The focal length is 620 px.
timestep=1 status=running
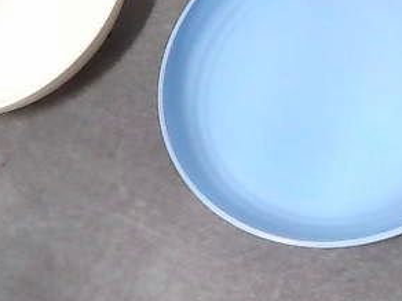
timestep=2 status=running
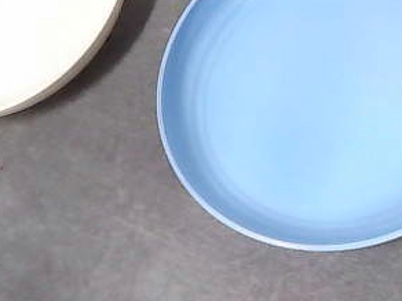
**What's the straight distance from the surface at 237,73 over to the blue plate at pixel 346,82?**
about 2.6 inches

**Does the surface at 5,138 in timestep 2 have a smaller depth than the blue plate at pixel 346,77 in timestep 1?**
no

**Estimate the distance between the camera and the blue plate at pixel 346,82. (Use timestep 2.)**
about 14.1 inches

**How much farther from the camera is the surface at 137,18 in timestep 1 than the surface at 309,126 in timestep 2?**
2.8 inches

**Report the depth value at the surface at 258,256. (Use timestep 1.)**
about 13.2 inches

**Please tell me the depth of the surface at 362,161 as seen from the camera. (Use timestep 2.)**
about 13.2 inches

